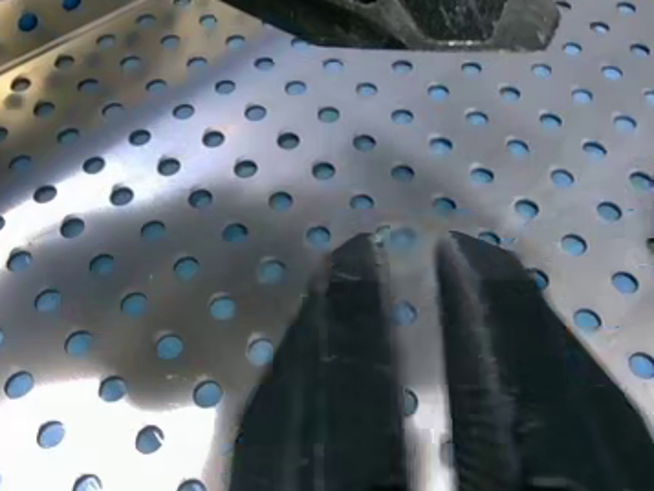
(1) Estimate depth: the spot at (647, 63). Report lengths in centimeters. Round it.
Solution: 21
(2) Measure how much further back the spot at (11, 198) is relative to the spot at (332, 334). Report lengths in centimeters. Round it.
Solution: 11
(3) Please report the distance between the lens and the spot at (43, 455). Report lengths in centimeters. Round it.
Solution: 15
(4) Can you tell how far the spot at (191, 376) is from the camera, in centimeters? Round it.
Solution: 16
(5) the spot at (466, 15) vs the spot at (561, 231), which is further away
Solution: spot at (561, 231)
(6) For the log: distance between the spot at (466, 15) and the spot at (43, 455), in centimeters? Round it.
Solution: 12
